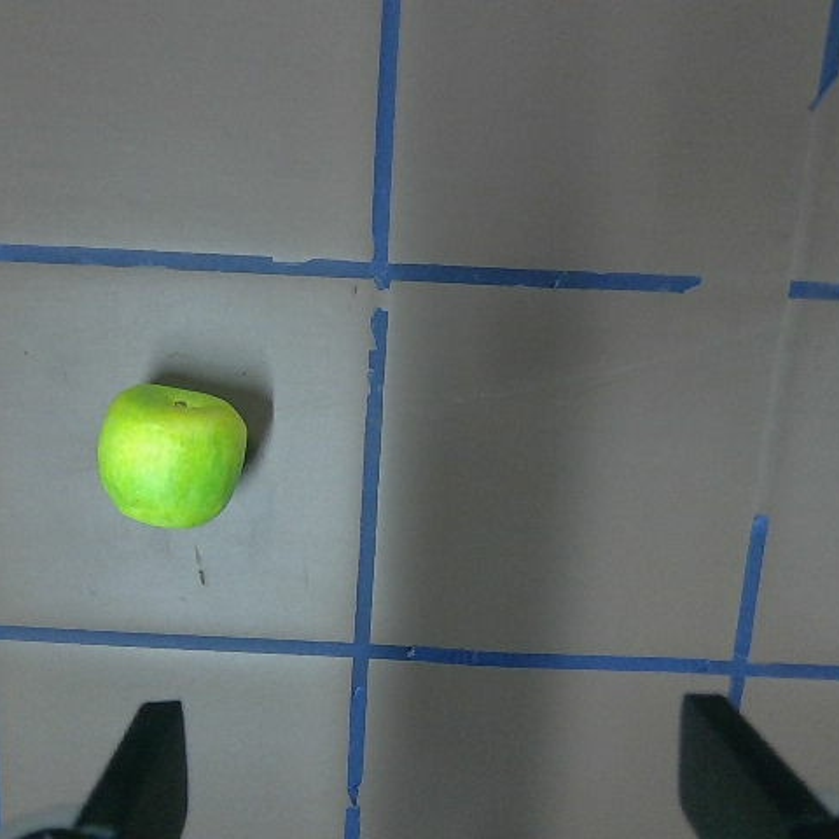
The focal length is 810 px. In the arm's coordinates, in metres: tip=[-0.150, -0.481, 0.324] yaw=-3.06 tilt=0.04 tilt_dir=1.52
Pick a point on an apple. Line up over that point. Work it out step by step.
Apple: at (172, 450)
Spot straight below the gripper: (392, 434)
Offset right in the image: about -0.114 m
Offset up in the image: about 0.006 m
Image right, in the arm's axes = (cos(yaw), sin(yaw)) = (cos(-3.06), sin(-3.06)) = (-0.997, -0.082)
Image up, in the arm's axes = (-sin(yaw), cos(yaw)) = (0.082, -0.997)
Move = offset right * image right + offset up * image up = -0.114 * (-0.997, -0.082) + 0.006 * (0.082, -0.997) = (0.114, 0.003) m
New position = tip + move = (-0.150, -0.481) + (0.114, 0.003) = (-0.036, -0.478) m
Length of the move = sqrt(0.114^2 + 0.003^2) = 0.114 m
Lined up already (within 0.02 m)? 0.114 >= 0.02, so no
